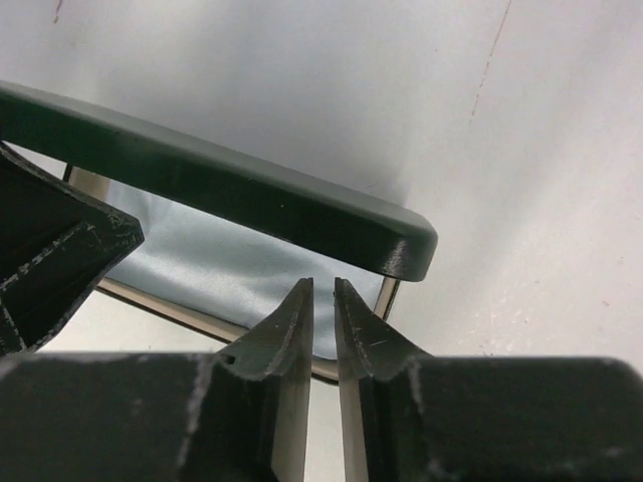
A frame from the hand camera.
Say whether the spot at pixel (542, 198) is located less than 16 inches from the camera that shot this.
Yes

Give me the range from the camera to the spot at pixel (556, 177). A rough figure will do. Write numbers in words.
Six inches

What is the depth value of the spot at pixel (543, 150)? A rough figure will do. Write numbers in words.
Six inches

